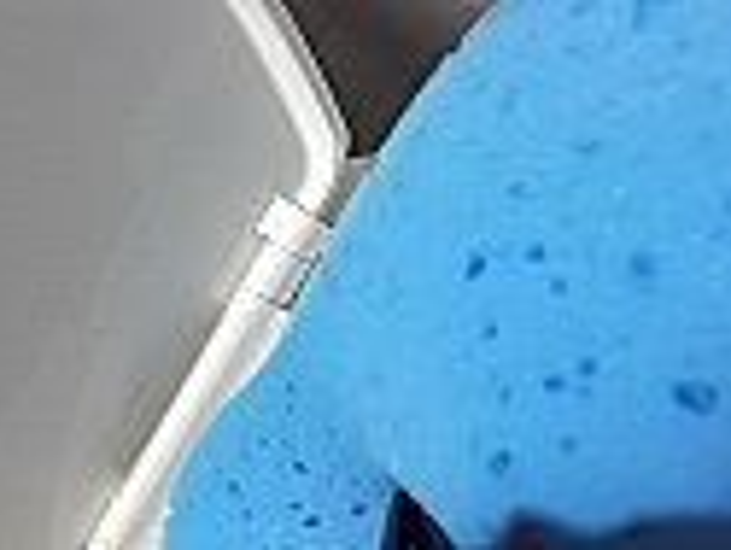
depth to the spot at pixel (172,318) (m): 0.23
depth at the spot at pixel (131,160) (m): 0.20
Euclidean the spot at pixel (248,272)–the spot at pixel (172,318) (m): 0.04
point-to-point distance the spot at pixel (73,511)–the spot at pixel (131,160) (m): 0.16
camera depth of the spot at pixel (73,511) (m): 0.23
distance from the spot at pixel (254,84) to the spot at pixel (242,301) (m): 0.09
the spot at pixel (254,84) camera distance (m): 0.21
